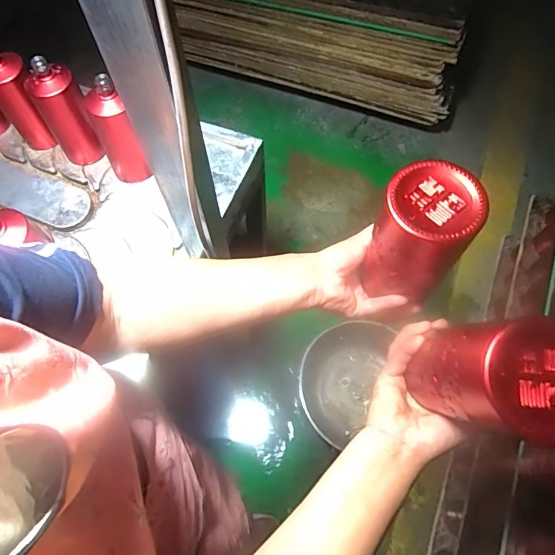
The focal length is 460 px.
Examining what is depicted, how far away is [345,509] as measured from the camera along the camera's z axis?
1.301ft

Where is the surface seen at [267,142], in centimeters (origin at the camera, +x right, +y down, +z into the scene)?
(-3.8, -52.0, 170.7)

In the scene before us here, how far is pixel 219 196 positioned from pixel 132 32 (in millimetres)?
519

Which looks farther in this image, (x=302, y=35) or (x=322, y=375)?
(x=302, y=35)

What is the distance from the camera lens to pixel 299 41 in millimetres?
1463

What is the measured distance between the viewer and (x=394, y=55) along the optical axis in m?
1.40

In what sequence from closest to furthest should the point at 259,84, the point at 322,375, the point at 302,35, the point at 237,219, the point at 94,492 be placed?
the point at 94,492, the point at 237,219, the point at 322,375, the point at 302,35, the point at 259,84

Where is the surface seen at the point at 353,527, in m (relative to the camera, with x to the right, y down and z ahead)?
(0.060, 0.199, 0.389)

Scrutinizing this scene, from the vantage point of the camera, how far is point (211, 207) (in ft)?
2.63

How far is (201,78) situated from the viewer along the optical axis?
1.72 metres

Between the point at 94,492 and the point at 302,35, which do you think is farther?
the point at 302,35

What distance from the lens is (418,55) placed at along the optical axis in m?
1.37

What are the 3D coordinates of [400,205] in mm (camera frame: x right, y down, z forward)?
(103, -62, 386)

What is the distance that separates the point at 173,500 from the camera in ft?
1.53

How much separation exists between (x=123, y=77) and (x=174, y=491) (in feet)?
1.30

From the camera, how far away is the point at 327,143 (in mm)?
1694

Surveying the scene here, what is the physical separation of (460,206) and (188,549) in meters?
0.42

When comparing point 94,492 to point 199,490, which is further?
point 199,490

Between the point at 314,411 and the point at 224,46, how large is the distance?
4.130ft

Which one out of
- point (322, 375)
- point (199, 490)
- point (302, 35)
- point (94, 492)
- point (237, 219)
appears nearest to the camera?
point (94, 492)

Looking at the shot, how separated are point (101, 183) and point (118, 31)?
1.841 ft

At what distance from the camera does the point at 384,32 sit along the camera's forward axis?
135.5 centimetres

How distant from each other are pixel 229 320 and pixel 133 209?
45.5cm
